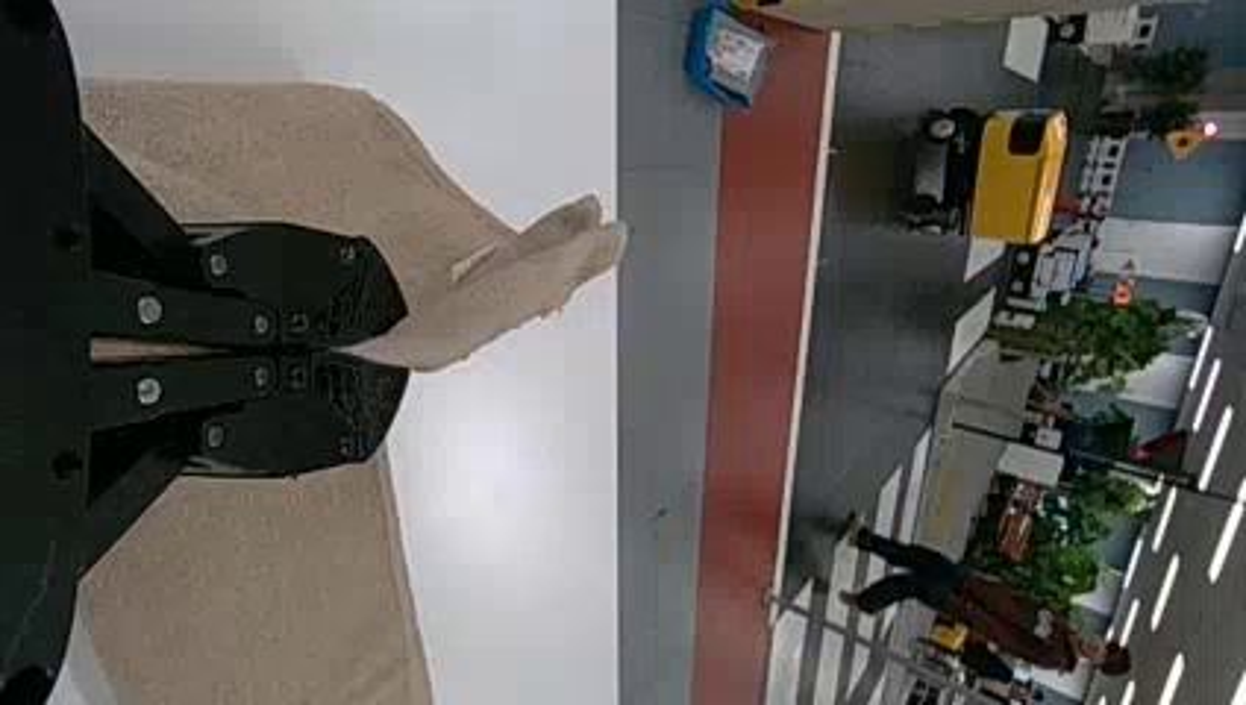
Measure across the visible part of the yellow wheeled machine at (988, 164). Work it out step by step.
Actual size ≈ 71.3 cm
Edges: (981, 236), (994, 113)
Size in pixels = √((994 - 981)² + (236 - 113)²) = 124 px
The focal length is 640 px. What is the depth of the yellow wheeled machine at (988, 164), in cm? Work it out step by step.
Distance from the camera = focal length · actual size / size in pixels = 640 · 71.3 / 124 = 368.0 cm
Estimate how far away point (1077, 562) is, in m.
9.502
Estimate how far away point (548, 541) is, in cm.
57.1
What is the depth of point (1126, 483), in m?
10.335
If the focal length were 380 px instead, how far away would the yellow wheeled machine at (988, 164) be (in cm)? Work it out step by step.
Distance from the camera = focal length · actual size / size in pixels = 380 · 71.3 / 124 = 218.5 cm
